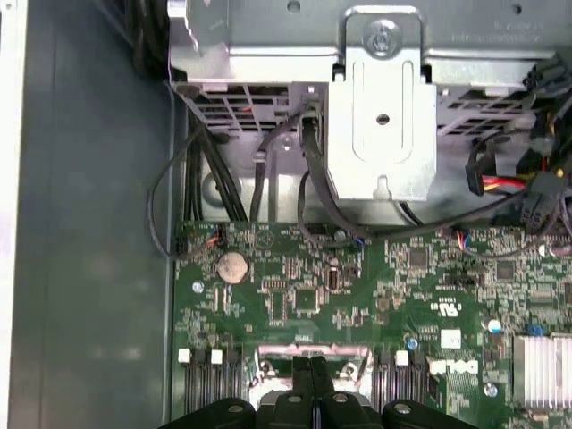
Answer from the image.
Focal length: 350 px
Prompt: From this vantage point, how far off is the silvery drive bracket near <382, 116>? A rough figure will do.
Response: about 16 cm

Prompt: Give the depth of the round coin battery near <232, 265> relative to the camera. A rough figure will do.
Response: about 23 cm

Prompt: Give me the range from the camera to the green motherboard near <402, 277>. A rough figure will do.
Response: about 23 cm

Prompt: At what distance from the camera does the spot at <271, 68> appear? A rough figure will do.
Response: about 16 cm

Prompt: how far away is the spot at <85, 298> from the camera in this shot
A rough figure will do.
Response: about 14 cm

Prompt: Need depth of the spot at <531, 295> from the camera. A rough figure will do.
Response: about 23 cm

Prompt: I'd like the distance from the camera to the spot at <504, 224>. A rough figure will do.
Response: about 24 cm

